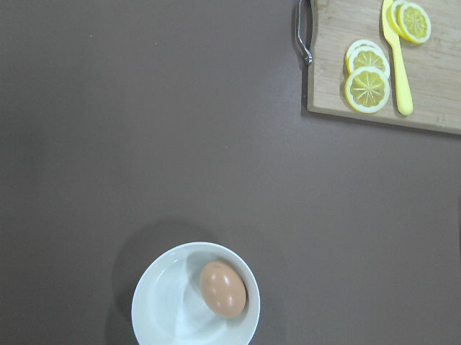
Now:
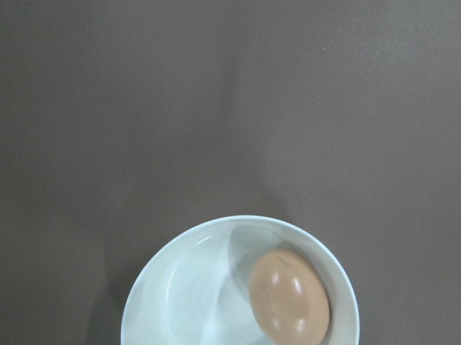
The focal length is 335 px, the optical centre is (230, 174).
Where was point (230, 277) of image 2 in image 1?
[188, 284]
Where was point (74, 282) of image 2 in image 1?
[93, 302]
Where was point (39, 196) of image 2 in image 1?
[67, 251]
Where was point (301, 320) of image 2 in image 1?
[230, 298]
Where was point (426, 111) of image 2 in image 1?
[289, 173]
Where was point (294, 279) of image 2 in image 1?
[224, 275]
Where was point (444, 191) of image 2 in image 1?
[306, 216]
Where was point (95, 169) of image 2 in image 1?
[101, 230]
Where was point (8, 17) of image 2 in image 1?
[41, 147]
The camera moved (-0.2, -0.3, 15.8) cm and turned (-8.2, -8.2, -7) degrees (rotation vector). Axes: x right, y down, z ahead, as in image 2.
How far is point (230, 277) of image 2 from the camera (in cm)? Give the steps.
Match in image 1: (188, 284)
Lens distortion: small
With the camera's turn undone = (188, 284) rotated by (8.2, 8.2, 7) degrees = (227, 229)
Shift in y = 229 − 277 = -48 px
Pixels from centre = 229 − 174 = 55 px
Depth = (focal length × move down − pixels from centre × move ahead) / shift = (335 × (-0.3) − 55 × 15.8) / (-48) = (-100.5 − 869) / (-48) = -969.5 / (-48) = 20.2 cm
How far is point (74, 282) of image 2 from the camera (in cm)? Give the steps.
Match in image 1: (93, 302)
Lens distortion: small
With the camera's turn undone = (93, 302) rotated by (8.2, 8.2, 7) degrees = (140, 232)
Shift in x = 140 − 74 = 66 px
Pixels from centre = 140 − 230 = -90 px
Depth = (focal length × move right − pixels from centre × move ahead) / shift = (335 × (-0.2) − (-90) × 15.8) / 66 = (-67 − (-1422)) / 66 = 1355 / 66 = 20.5 cm
